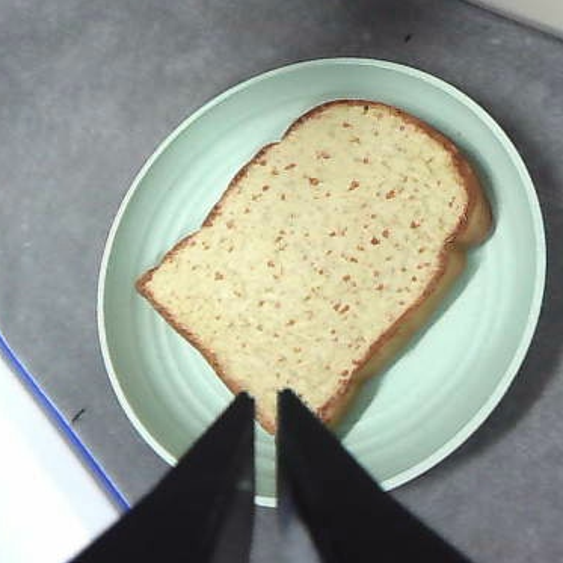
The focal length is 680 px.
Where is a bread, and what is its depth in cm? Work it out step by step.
Position in the image: (326, 254)
Endpoints: (217, 371), (438, 134)
Apparent size = sqrt((438 - 217)**2 + (371 - 134)**2) = 324 px
True size ~ 13.8 cm
Distance = focal length * true size / apparent size = 680 * 13.8 / 324 = 29.0 cm
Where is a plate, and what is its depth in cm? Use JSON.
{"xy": [439, 390], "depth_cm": 27.4}
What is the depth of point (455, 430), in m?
0.26
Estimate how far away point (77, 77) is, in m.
0.42
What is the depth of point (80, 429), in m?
0.34
